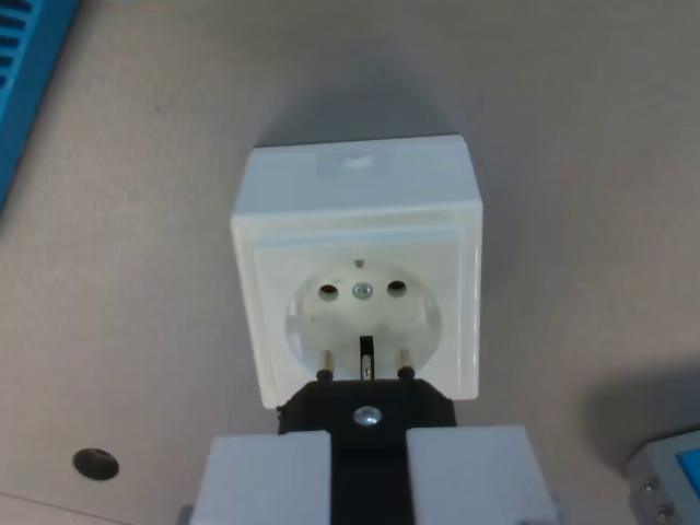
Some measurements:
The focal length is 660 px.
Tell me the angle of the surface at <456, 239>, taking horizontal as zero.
14 degrees
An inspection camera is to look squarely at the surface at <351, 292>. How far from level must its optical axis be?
80 degrees
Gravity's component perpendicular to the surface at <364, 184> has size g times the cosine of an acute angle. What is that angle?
88 degrees
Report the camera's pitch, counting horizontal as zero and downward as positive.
60 degrees
